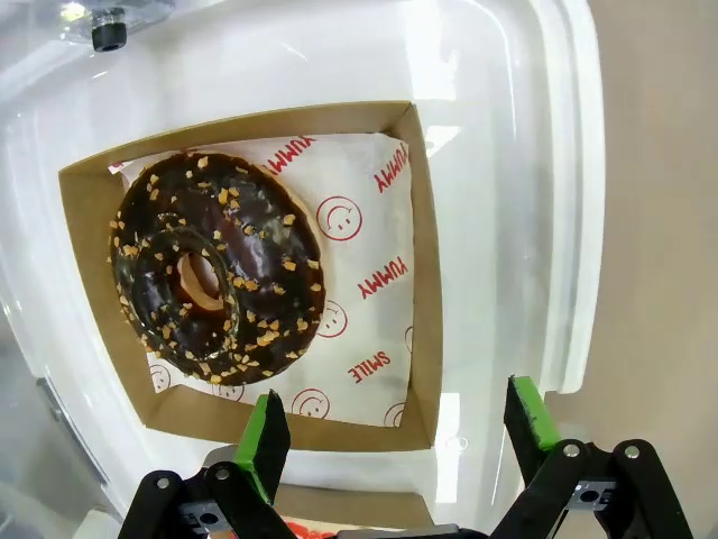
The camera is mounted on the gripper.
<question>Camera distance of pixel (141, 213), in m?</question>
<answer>0.133</answer>
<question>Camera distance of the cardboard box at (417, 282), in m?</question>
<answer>0.152</answer>
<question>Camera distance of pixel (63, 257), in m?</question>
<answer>0.179</answer>
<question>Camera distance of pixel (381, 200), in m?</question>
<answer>0.147</answer>
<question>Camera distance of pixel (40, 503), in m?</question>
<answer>0.176</answer>
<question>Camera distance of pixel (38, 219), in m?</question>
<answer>0.172</answer>
